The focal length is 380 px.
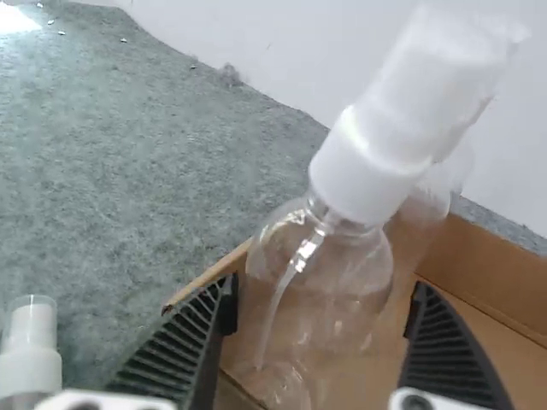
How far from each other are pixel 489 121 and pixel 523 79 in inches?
1.50

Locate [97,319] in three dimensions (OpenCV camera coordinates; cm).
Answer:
(-8.5, 5.3, 18.0)

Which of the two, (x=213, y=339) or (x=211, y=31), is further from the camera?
(x=211, y=31)

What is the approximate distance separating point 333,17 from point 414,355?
34.3 cm

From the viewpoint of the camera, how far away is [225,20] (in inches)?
16.60

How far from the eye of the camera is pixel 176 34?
0.47m

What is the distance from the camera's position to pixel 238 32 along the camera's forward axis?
417mm

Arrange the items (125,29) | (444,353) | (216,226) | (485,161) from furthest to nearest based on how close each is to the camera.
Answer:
(125,29), (485,161), (216,226), (444,353)

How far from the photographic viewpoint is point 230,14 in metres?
0.42

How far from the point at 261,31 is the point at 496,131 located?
0.25 meters

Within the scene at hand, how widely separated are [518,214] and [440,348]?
0.982 ft

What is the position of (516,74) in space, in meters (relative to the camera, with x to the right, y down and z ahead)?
(0.183, -0.102, 0.300)

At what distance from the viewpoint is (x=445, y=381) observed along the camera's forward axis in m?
0.08

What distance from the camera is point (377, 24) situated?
341 millimetres

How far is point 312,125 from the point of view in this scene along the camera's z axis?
39.6 centimetres

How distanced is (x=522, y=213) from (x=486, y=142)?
0.230ft

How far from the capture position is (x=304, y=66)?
39.0cm

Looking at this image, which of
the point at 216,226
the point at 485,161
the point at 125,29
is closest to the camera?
the point at 216,226

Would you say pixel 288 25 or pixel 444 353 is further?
pixel 288 25

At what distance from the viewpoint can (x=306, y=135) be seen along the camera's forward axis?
0.38 metres

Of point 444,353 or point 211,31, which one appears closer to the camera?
point 444,353

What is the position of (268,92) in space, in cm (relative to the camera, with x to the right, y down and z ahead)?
(-1.4, -12.4, 42.3)

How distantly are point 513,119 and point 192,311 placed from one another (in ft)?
1.01
